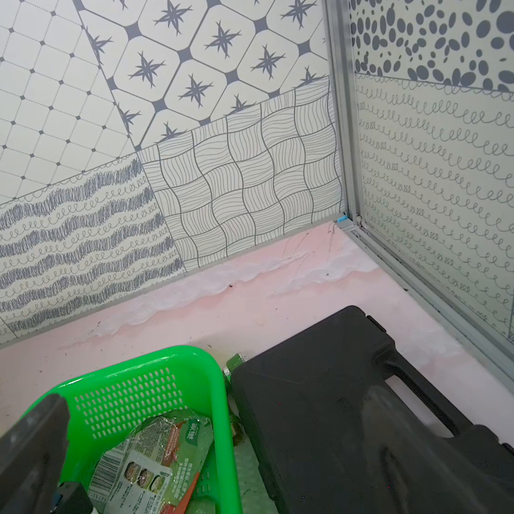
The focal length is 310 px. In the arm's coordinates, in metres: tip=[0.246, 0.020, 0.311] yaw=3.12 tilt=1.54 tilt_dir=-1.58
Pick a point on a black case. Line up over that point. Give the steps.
Black case: at (372, 415)
Going straight down, the gripper lands: below the picture
Gap right in the picture ≈ 0.044 m
Gap up in the picture ≈ -0.005 m, ignoring height (the point only appears above the landing spot because of the viewpoint)
Picture right, in the arm's axes = (cos(yaw), sin(yaw)) = (cos(3.12), sin(3.12)) = (-1.000, 0.022)
Picture up, in the arm's axes = (-sin(yaw), cos(yaw)) = (-0.022, -1.000)
Move = gap right · picture right + gap up · picture up = 0.044 · (-1.000, 0.022) + (-0.005) · (-0.022, -1.000) = (-0.044, 0.006) m
Target = tip + move = (0.246, 0.020) + (-0.044, 0.006) = (0.202, 0.026) m
Distance to move = √((-0.044)² + 0.006²) = 0.044 m
Already lined up (within 0.02 m)? 0.044 ≥ 0.02, so no
